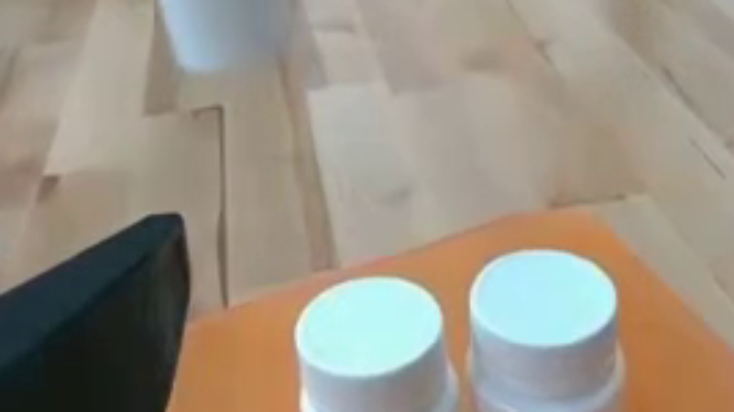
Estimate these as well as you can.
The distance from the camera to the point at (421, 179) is 40.4 centimetres.
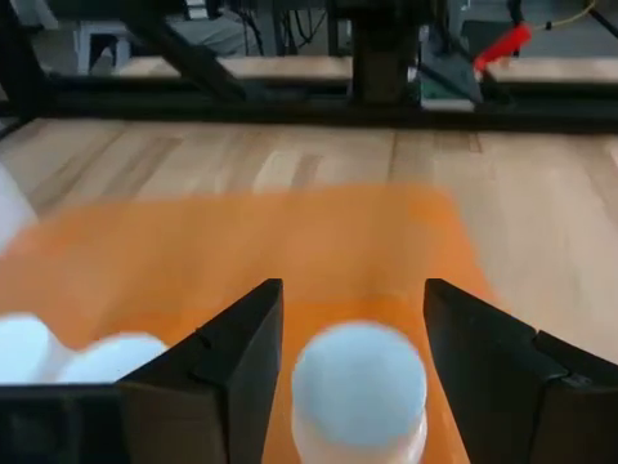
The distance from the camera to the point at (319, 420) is 10.4 centimetres.
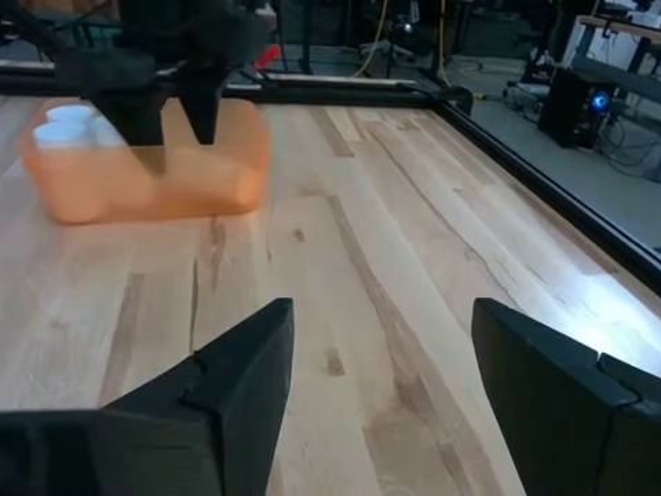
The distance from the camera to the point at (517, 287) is 34.6 centimetres.
